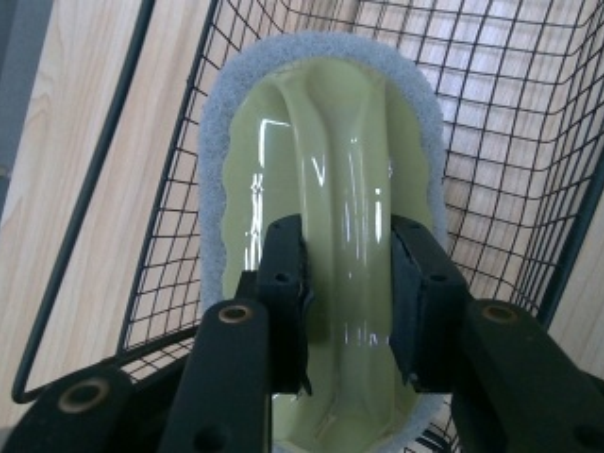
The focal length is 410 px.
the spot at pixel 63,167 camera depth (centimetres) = 29.9
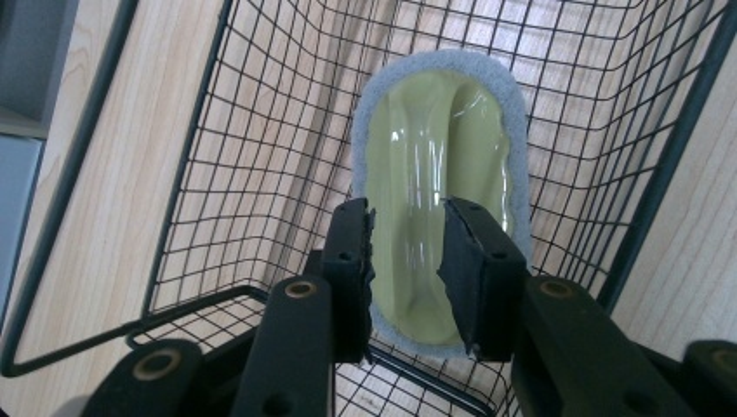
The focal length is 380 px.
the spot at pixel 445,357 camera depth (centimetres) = 16.1
